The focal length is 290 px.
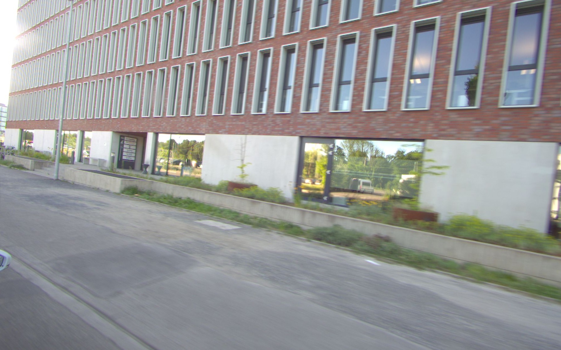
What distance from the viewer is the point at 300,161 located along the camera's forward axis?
40.4 ft

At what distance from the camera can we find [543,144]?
7.84 metres

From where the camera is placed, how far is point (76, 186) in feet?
43.3

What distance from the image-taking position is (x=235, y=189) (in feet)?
36.3

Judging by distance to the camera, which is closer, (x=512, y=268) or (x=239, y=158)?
(x=512, y=268)

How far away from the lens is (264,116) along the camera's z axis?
13309 mm

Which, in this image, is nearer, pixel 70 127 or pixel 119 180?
pixel 119 180

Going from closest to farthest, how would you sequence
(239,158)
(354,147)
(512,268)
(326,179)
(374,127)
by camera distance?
(512,268) → (374,127) → (326,179) → (239,158) → (354,147)

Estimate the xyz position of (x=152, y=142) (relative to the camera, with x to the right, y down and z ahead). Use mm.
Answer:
(-8236, -2492, 18298)

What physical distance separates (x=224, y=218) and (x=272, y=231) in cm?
184

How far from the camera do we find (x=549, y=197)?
306 inches

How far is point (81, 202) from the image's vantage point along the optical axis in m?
9.16

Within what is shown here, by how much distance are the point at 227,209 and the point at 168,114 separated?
10.1m

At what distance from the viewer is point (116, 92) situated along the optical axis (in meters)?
21.2

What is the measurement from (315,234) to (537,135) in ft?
22.0

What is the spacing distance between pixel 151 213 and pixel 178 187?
11.3 feet

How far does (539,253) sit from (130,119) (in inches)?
858

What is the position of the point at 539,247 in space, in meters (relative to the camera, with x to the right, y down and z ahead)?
(5.41, 1.31, 6.05)

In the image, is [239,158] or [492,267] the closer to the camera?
[492,267]

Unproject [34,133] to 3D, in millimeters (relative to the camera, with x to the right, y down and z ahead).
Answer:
(-26134, -5072, 30456)

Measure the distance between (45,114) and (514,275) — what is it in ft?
122

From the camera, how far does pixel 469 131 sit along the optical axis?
29.0 feet

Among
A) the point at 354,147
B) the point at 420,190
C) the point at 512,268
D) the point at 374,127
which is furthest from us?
the point at 354,147
